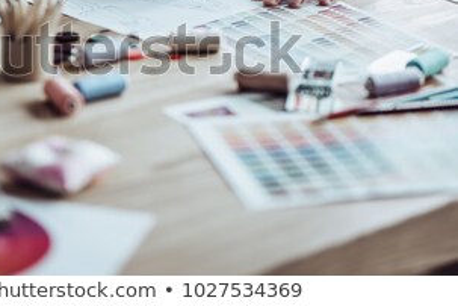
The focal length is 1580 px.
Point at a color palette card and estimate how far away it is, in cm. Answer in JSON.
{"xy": [313, 35], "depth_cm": 160.2}
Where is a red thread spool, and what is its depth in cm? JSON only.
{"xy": [64, 96], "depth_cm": 140.1}
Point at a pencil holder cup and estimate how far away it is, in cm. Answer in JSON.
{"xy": [26, 32], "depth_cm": 146.4}
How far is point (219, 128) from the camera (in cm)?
138.3
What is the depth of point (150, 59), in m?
1.536
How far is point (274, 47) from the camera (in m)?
1.565
